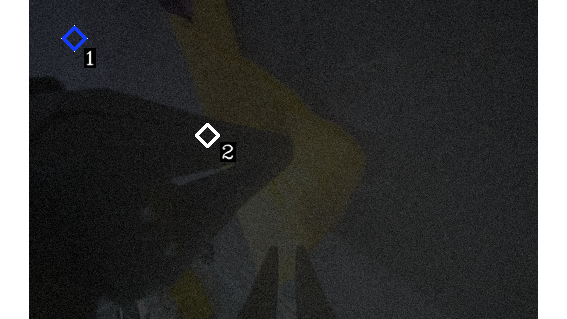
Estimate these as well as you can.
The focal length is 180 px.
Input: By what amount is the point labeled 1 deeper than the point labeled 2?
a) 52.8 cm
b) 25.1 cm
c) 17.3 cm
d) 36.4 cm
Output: d
